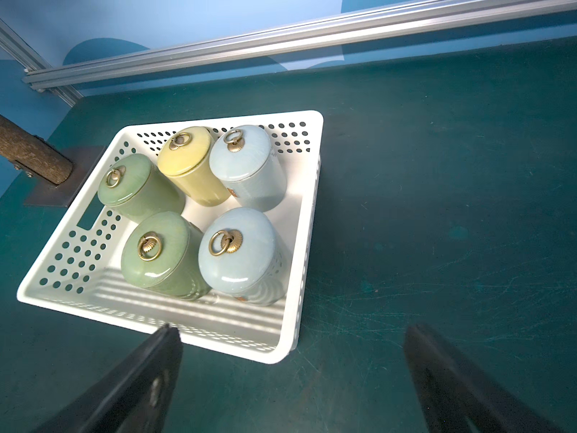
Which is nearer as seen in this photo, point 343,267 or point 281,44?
point 343,267

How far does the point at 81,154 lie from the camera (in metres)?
0.532

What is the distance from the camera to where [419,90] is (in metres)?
0.385

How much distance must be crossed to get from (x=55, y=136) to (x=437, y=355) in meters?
0.862

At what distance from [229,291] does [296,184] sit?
18.7 cm

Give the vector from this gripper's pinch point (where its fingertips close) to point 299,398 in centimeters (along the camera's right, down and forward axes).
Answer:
(1.1, 12.1, 15.1)

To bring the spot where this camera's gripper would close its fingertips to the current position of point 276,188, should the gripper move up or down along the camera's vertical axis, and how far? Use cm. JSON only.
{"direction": "up", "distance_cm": 8.3}

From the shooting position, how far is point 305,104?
1.436 ft

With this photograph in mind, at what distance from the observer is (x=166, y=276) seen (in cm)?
25.5

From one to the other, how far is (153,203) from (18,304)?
0.279 m

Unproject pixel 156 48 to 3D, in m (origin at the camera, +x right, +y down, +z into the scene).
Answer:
(-0.290, -0.344, 0.517)

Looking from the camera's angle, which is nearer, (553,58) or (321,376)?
(321,376)

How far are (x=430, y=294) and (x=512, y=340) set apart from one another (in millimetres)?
71

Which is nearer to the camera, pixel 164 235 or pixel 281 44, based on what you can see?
pixel 164 235

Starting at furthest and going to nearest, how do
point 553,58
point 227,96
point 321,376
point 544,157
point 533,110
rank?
point 227,96 > point 553,58 > point 533,110 > point 544,157 > point 321,376

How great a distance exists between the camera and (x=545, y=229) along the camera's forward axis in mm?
260

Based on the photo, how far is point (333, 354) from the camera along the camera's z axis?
0.844ft

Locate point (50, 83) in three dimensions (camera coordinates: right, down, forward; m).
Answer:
(-0.583, -0.303, 0.577)

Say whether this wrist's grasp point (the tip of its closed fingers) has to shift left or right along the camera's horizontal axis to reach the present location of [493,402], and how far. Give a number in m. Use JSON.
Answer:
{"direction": "right", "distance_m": 0.049}

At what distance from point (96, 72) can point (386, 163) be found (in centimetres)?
67.2

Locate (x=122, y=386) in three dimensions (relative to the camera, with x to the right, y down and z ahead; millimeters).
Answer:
(-45, 43, 68)

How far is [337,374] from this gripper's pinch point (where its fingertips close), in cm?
18.8

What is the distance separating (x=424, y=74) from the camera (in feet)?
1.302

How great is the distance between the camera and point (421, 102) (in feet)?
1.224

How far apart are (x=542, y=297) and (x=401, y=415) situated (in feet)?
0.558

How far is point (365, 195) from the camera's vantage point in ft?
1.071

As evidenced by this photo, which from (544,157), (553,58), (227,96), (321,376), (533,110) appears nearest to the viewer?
(321,376)
